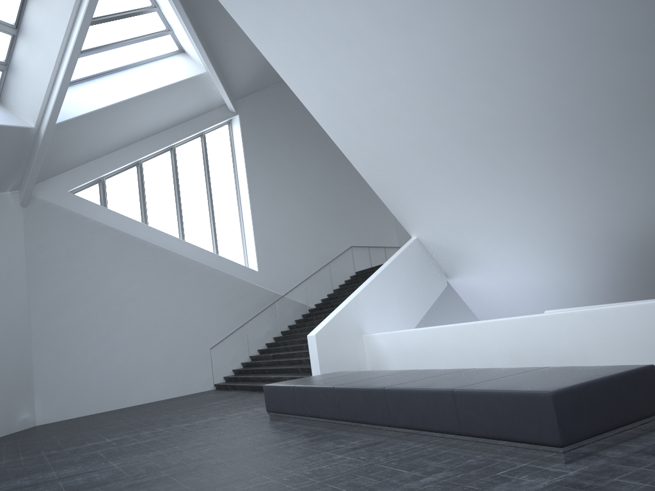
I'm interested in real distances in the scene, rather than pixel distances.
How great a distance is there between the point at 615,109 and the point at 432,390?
559 centimetres

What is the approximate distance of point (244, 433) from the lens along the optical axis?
27.0 feet

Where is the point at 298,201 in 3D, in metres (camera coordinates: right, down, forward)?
(-1.14, -1.71, 22.17)

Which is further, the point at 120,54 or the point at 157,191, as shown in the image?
the point at 157,191

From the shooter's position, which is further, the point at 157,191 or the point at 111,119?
the point at 157,191

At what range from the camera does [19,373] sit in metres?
13.6

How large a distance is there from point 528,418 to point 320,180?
755 inches

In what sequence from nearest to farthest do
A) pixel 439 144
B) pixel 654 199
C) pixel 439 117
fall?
pixel 654 199, pixel 439 117, pixel 439 144

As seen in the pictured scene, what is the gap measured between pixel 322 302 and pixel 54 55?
12247 millimetres

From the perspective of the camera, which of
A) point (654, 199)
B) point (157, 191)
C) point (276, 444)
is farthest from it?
point (157, 191)

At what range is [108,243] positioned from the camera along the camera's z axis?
16.3 m

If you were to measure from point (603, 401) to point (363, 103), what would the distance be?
8.92 metres

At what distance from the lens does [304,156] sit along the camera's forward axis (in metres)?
23.0

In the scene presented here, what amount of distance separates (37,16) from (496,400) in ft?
39.7

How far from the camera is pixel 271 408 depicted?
913cm

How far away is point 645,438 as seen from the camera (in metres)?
4.92

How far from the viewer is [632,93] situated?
26.7 feet

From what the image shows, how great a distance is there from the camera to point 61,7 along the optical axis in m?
11.8

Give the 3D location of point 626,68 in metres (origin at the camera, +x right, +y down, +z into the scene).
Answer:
(4.14, -2.45, 7.85)

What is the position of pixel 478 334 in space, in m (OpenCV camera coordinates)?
(2.76, 1.61, 10.34)

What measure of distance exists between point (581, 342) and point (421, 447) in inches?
158

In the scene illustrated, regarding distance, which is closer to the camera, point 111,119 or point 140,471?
point 140,471

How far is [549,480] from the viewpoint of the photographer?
4133 mm
